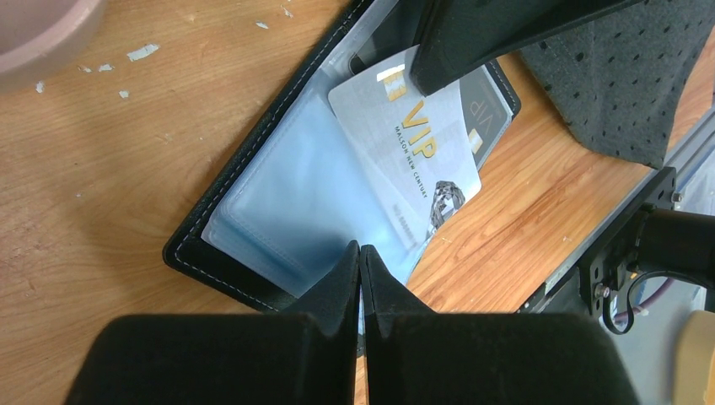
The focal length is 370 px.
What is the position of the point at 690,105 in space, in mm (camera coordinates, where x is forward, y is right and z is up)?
(406, 369, 113)

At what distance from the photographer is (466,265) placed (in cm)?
21.2

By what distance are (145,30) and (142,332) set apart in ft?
0.337

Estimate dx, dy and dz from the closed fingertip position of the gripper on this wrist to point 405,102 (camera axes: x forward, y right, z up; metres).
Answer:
(0.000, 0.018, 0.061)

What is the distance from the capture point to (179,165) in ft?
0.377

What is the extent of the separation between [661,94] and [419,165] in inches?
10.37

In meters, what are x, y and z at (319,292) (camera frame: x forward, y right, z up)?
(0.094, -0.011, -0.022)

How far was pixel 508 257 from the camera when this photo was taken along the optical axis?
0.776 ft

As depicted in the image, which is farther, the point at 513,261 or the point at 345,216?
the point at 513,261

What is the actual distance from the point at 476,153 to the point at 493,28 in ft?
0.239

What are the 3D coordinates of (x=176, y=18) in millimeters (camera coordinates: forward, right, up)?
(107, -56, 56)

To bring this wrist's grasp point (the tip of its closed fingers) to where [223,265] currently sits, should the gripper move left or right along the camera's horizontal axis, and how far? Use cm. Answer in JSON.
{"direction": "left", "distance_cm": 4.7}

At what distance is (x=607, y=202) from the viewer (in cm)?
31.7

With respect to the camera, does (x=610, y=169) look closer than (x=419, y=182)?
No

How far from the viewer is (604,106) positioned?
0.271 m

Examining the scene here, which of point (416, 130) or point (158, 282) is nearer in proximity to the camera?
point (158, 282)

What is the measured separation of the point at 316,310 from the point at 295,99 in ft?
0.261

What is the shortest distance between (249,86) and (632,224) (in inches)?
14.14

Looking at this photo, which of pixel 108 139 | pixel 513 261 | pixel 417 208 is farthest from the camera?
pixel 513 261

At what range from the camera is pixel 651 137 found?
0.311m

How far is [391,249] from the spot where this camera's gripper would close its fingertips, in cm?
1.9

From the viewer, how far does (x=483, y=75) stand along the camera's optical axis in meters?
0.177

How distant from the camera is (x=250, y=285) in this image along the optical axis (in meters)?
0.129

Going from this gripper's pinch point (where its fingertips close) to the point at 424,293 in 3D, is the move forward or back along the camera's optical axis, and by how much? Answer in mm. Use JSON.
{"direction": "forward", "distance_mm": 46}

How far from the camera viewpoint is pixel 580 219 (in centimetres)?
29.2

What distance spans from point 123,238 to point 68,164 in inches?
0.98

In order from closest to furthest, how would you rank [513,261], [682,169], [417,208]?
1. [417,208]
2. [513,261]
3. [682,169]
